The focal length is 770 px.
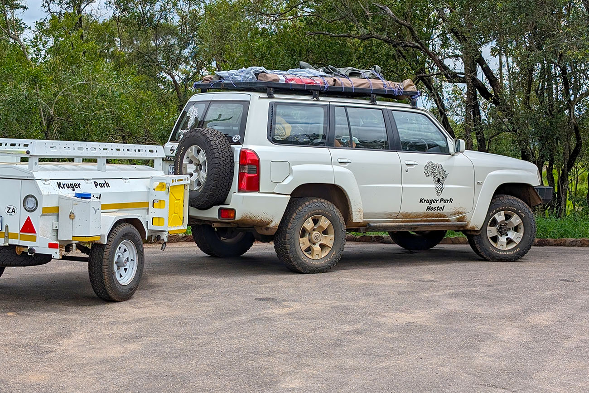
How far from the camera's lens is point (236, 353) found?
556 cm

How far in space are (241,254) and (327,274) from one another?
2.01 meters

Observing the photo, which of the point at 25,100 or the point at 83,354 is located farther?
the point at 25,100

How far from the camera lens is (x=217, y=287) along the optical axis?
322 inches

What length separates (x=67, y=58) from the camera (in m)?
15.4

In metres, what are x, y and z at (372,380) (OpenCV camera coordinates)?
(0.51, 1.19, 5.00)

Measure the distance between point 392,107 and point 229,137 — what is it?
2.28 metres

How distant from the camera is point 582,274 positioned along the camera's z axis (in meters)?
9.57

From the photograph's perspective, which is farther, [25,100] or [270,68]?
[270,68]

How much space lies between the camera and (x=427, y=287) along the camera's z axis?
8383 mm

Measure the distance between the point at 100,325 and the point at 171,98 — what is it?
22101mm

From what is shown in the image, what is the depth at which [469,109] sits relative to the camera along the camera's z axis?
16.0 metres

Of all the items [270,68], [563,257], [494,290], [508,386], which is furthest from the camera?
[270,68]

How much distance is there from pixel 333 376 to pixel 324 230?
4234 millimetres

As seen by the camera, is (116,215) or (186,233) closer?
(116,215)

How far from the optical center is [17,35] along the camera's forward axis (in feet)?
68.9

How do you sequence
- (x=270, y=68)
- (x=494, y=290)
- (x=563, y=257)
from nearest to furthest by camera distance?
(x=494, y=290), (x=563, y=257), (x=270, y=68)

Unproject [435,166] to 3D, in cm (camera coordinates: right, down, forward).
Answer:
(181, -39, 998)

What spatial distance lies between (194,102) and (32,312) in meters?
3.79

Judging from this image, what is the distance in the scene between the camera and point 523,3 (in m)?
13.4

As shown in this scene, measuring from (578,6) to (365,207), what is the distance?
23.8 ft

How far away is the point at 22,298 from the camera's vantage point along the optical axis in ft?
24.2

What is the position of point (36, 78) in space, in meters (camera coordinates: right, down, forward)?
(-4.58, -2.10, 13.77)
